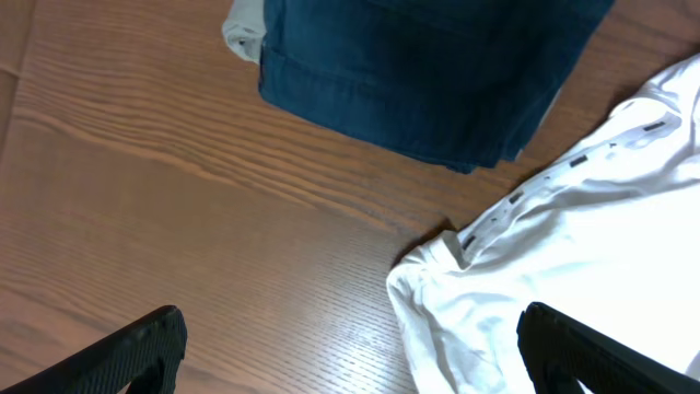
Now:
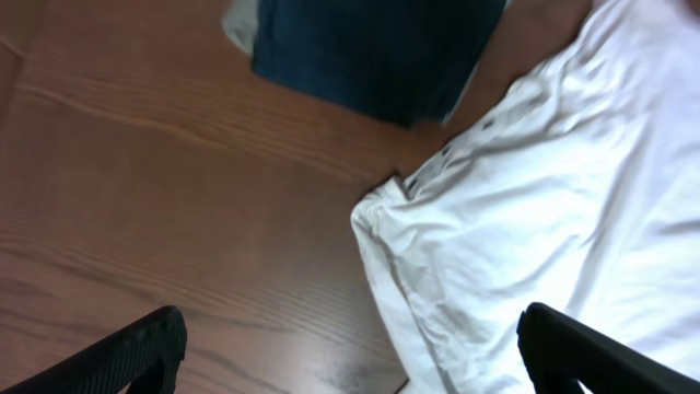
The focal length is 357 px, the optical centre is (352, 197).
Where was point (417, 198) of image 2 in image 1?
[474, 261]
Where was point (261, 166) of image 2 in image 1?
[277, 209]
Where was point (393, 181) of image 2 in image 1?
[442, 239]
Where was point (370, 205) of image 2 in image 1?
[411, 267]
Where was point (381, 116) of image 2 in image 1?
[428, 159]
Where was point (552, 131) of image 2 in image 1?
[679, 171]
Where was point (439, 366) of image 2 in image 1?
out of view
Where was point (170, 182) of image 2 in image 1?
[174, 224]
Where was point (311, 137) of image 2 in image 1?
[337, 173]
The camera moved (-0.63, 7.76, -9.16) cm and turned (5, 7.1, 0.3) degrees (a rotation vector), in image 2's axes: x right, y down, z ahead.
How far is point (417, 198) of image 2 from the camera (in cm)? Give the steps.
In image 1: (474, 261)
Lens distortion: small
With the camera's turn undone = (474, 261) rotated by (-5, -7.1, -0.3) degrees = (429, 291)
Disparity in y = 291 − 198 = 93 px
Pixels from centre = 291 − 197 = 94 px
Depth = (focal length × move down − pixels from centre × move ahead) ÷ disparity = (357 × 7.76 − 94 × (-9.16)) ÷ 93 = (2770.32 − (-861.04)) ÷ 93 = 3631.36 ÷ 93 = 39.0 cm
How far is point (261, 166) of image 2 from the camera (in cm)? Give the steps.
In image 1: (277, 209)
Lens distortion: small
With the camera's turn undone = (277, 209) rotated by (-5, -7.1, -0.3) degrees = (229, 242)
Disparity in y = 242 − 166 = 76 px
Pixels from centre = 242 − 197 = 45 px
Depth = (focal length × move down − pixels from centre × move ahead) ÷ disparity = (357 × 7.76 − 45 × (-9.16)) ÷ 76 = (2770.32 − (-412.2)) ÷ 76 = 3182.52 ÷ 76 = 41.9 cm
